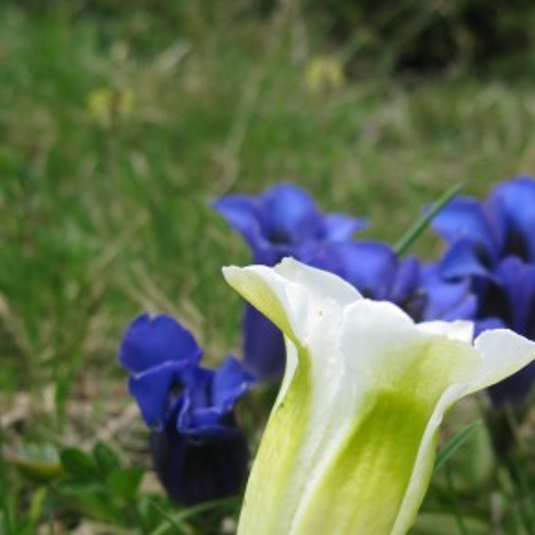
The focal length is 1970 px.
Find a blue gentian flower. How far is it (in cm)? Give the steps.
Position in the image: (521, 261)
Edges: (521, 177), (521, 403)
Size in pixels = 403 − 177 = 226 px
Real size ≈ 3.7 cm
Distance = focal length × real size ÷ size in pixels = 1970 × 3.7 ÷ 226 = 32.3 cm
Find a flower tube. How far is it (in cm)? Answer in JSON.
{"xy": [326, 497], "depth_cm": 21.8}
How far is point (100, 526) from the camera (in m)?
0.319
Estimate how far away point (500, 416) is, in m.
0.338
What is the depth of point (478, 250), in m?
0.326
